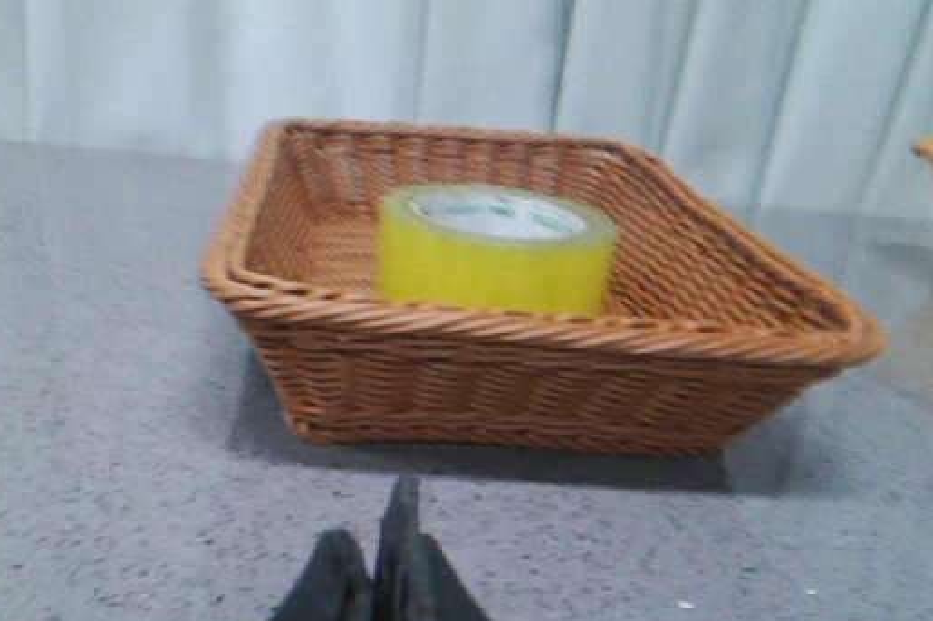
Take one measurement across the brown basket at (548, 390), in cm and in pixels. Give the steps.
Actual size: about 24.1 cm
Edge pixels: (203, 276), (851, 301)
Size in the image = sqrt((851 - 203)^2 + (301 - 276)^2) = 648 px
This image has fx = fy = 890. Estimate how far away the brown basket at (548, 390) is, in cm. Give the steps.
Depth = focal length * actual size / size in the image = 890 * 24.1 / 648 = 33.1 cm
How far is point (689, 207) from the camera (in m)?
0.465
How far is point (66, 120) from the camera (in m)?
0.736
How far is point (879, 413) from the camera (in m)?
0.411
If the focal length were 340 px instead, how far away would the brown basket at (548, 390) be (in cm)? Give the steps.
Depth = focal length * actual size / size in the image = 340 * 24.1 / 648 = 12.6 cm
